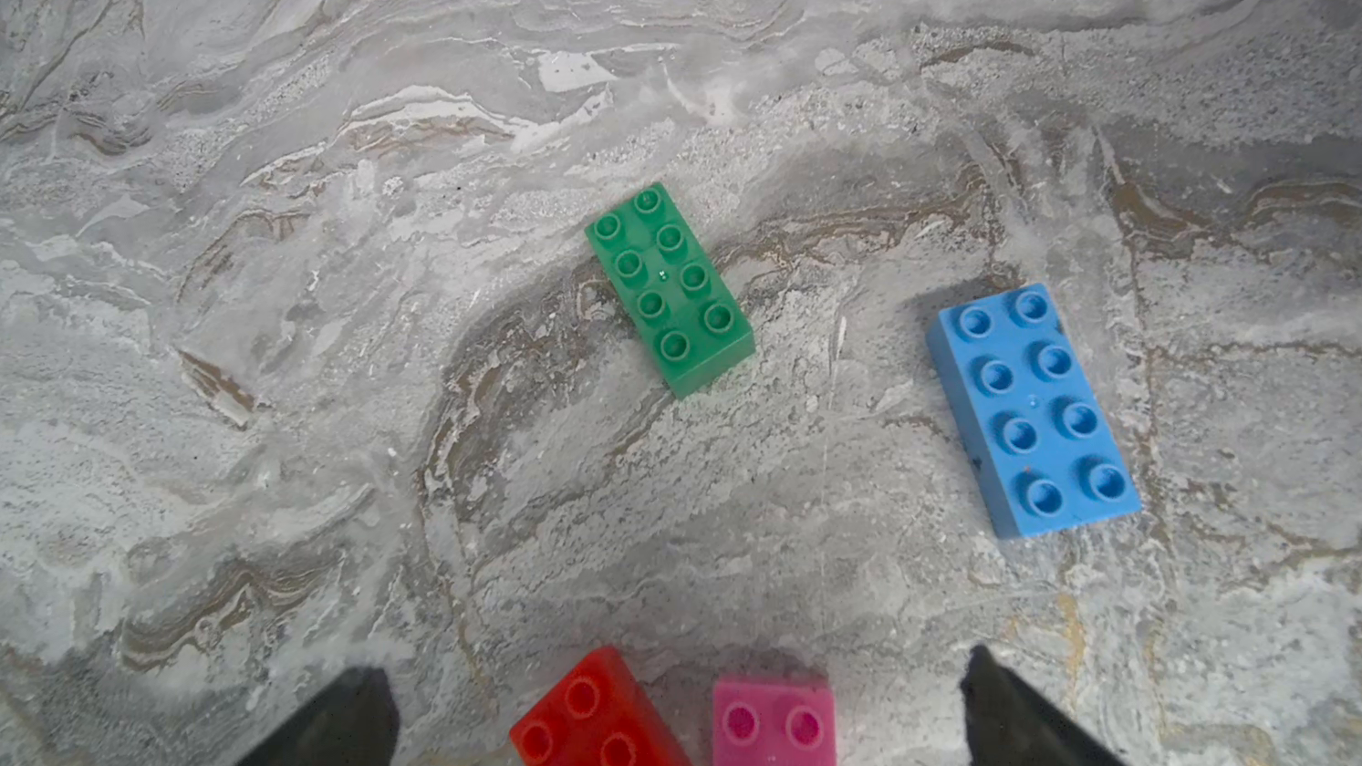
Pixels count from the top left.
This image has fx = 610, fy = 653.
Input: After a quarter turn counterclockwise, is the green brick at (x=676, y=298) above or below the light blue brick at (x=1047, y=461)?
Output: Below
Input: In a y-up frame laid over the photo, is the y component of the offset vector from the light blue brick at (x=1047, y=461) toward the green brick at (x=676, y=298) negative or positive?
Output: Positive
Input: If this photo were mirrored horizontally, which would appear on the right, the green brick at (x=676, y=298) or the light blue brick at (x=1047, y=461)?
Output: The green brick
